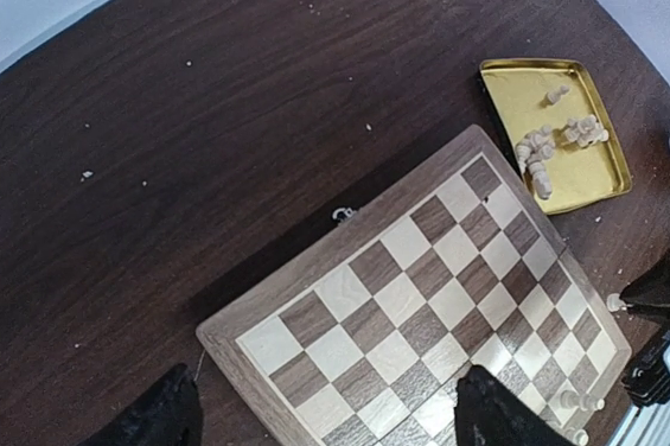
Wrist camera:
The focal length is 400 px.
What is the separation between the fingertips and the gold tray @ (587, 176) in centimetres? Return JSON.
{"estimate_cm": 41.3}
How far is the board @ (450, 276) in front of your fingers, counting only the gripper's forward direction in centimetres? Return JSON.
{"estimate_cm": 17.3}
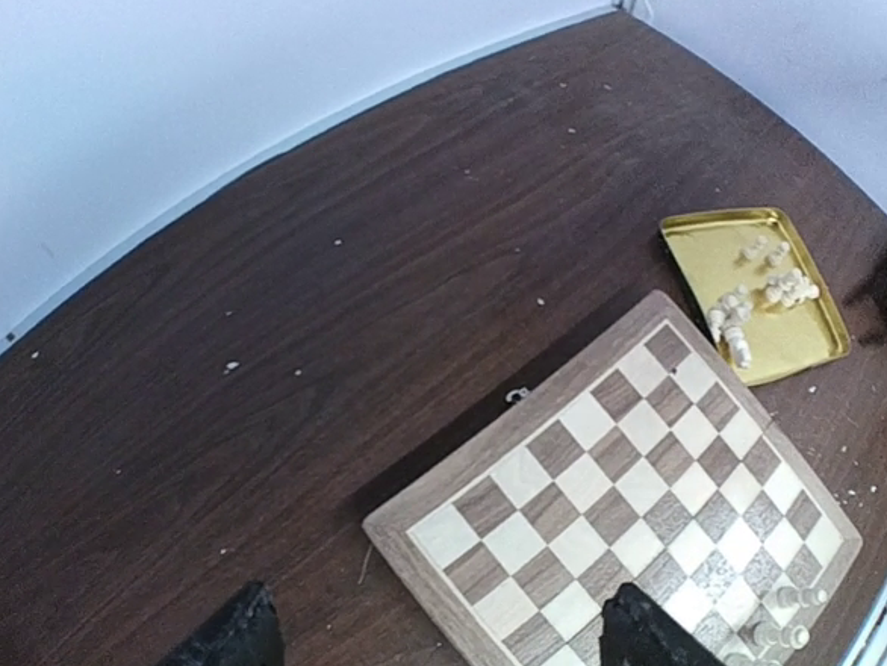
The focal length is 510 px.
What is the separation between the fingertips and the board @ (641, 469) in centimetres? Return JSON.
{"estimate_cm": 27.1}
